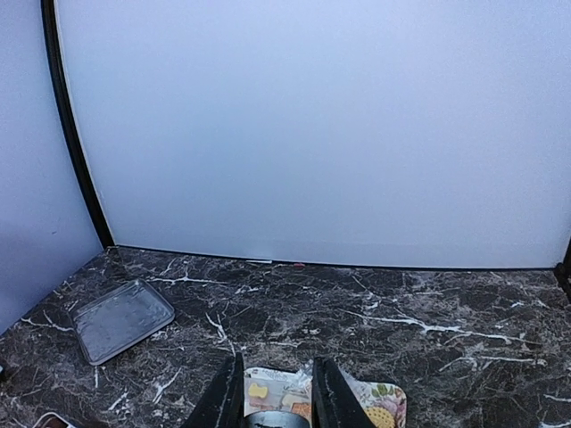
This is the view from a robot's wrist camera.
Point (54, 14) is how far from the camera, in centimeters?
56.6 cm

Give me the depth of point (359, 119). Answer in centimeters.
48.0 cm

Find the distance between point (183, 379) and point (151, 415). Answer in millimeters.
74 mm

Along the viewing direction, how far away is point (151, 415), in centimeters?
32.0 cm

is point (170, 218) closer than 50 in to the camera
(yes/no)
yes

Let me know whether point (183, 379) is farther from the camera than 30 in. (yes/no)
no

